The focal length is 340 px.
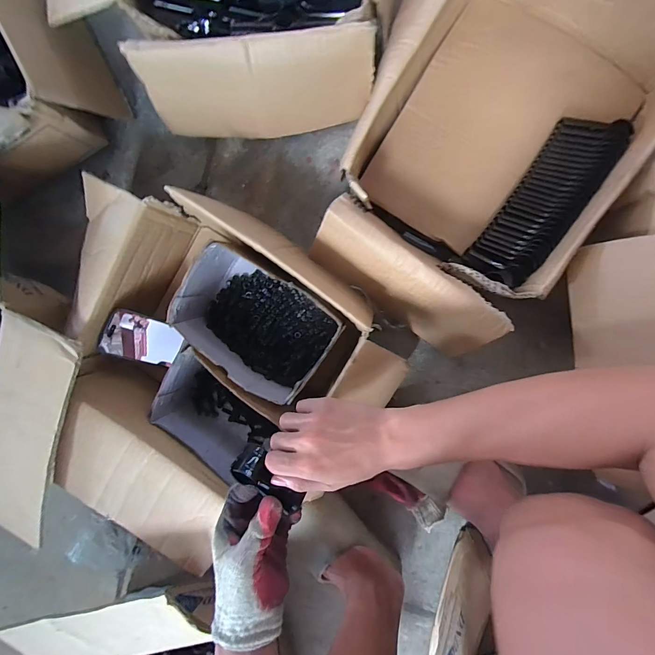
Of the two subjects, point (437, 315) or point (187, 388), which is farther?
point (187, 388)

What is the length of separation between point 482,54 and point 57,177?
0.670 meters

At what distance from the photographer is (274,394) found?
0.506m

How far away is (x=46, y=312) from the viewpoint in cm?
51.4

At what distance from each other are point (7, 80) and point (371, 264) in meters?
0.497

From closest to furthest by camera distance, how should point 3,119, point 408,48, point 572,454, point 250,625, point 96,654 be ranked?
point 572,454 → point 250,625 → point 408,48 → point 3,119 → point 96,654

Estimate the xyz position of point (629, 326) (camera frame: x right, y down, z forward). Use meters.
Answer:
(0.325, -0.001, 0.371)

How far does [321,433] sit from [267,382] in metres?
0.198

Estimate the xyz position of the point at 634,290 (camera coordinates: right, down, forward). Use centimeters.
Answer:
(32.3, -3.9, 36.3)

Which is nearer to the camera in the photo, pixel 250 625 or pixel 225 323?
pixel 250 625

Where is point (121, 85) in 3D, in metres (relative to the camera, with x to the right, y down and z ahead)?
(-0.316, -0.372, 0.529)

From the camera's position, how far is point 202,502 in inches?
18.07

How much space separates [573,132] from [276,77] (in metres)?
0.383

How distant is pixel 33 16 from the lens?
455 millimetres

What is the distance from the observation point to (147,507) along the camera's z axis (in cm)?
48.2

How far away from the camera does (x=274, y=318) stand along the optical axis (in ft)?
1.753

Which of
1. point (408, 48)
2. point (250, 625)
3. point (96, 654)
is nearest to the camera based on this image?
point (250, 625)

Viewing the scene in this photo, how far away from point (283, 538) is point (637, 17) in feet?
2.366

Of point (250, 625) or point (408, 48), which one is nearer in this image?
point (250, 625)

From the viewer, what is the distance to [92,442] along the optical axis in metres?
0.467

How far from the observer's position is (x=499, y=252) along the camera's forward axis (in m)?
0.450

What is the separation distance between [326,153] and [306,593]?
0.759 m

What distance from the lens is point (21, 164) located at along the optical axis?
50.0 centimetres
